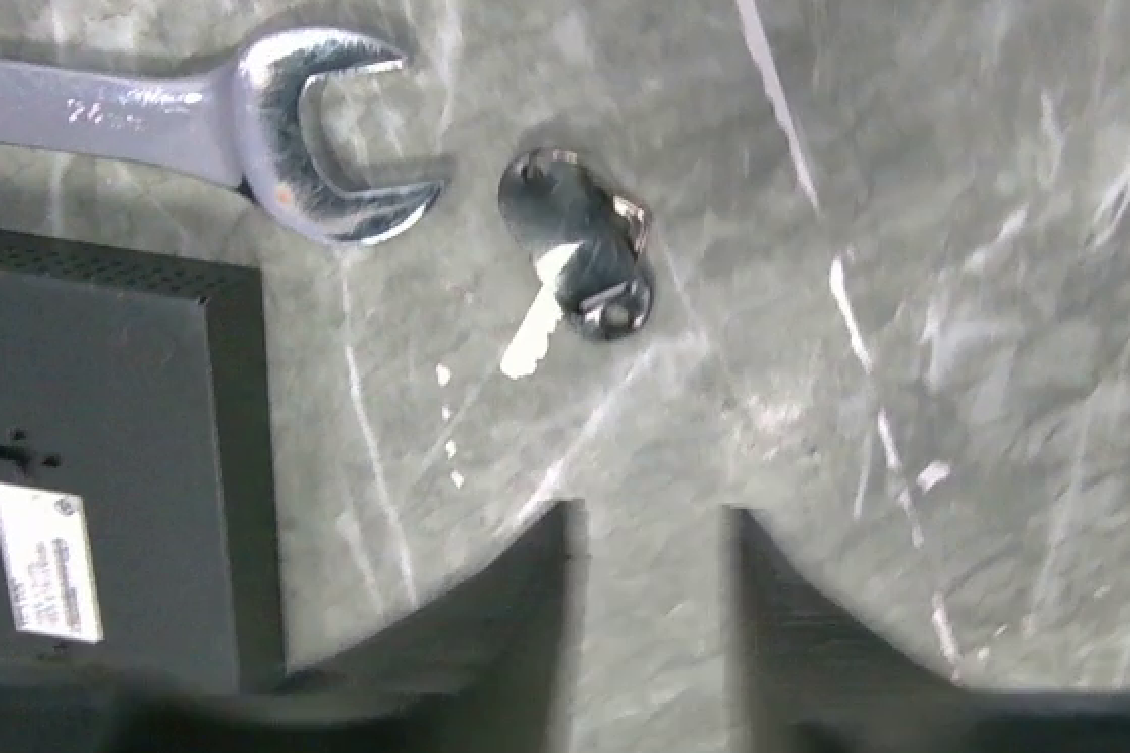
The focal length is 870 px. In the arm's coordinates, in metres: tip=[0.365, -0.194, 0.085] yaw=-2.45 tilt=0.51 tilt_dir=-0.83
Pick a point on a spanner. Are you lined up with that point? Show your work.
Spanner: pixel (210, 124)
Spot straight below the gripper: (674, 378)
Error right in the image ≈ -0.102 m
Error up in the image ≈ 0.060 m
Image right, in the arm's axes = (cos(yaw), sin(yaw)) = (cos(-2.45), sin(-2.45)) = (-0.770, -0.638)
Image up, in the arm's axes = (-sin(yaw), cos(yaw)) = (0.638, -0.770)
Move = error right × image right + error up × image up = -0.102 × (-0.770, -0.638) + 0.060 × (0.638, -0.770) = (0.117, 0.019) m
Target = tip + move = (0.365, -0.194) + (0.117, 0.019) = (0.482, -0.175) m
Length of the move = √(0.117² + 0.019²) = 0.119 m
Lined up (within 0.02 m)? 0.119 ≥ 0.02, so no
